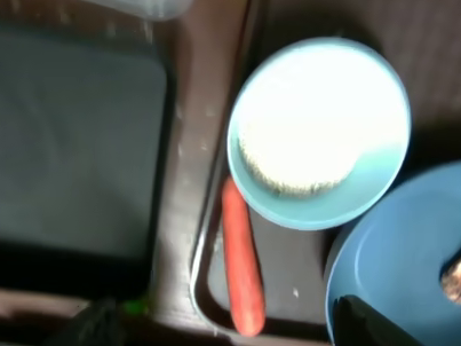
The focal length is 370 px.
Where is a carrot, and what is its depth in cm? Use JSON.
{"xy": [244, 258], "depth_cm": 29.5}
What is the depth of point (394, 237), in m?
0.319
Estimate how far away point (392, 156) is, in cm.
25.4
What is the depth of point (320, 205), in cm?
27.8
